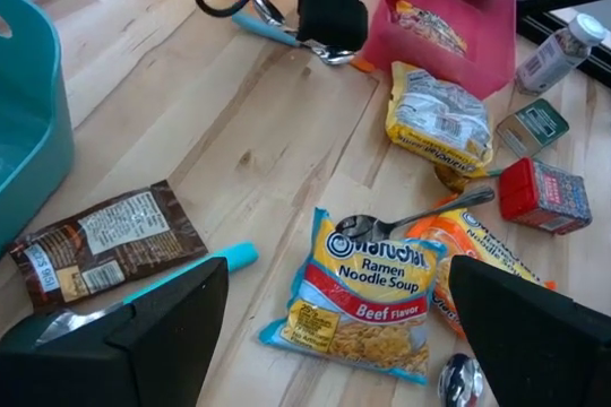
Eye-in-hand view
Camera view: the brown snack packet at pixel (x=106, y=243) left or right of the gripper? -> Left
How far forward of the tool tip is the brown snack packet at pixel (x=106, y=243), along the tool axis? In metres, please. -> 0.154 meters
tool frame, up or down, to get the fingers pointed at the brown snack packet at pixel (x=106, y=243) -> Down
